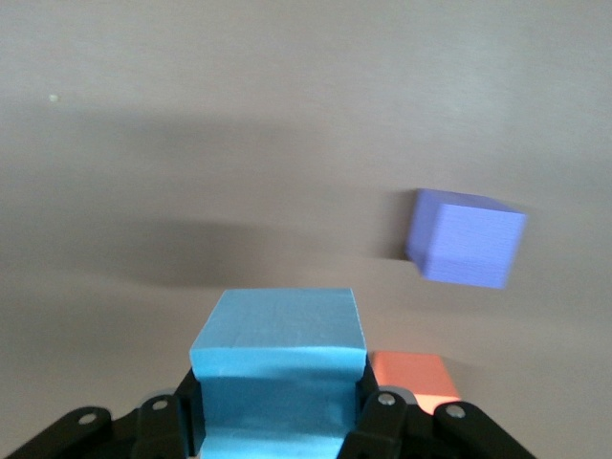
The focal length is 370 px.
distance from the light blue block near (277, 368) to the purple block near (465, 237)?
=> 19.3 cm
distance camera the orange block near (414, 376)
=> 33.9 cm
how far behind the light blue block near (277, 368), depth-wise, is the purple block near (465, 237)?
=> 14.0 cm
From where the camera stands, is the spot at (268, 356) or the spot at (596, 164) closer?
=> The spot at (268, 356)
Estimate how far from the lens the spot at (404, 169) is.
=> 31.4 cm
The spot at (538, 416) — depth?
=> 39.2 cm
Distance of the spot at (453, 347) from the lens?
=> 36.8 cm
I'd like to know the distance between the orange block near (414, 376) and the spot at (268, 356).
=> 25.5 cm
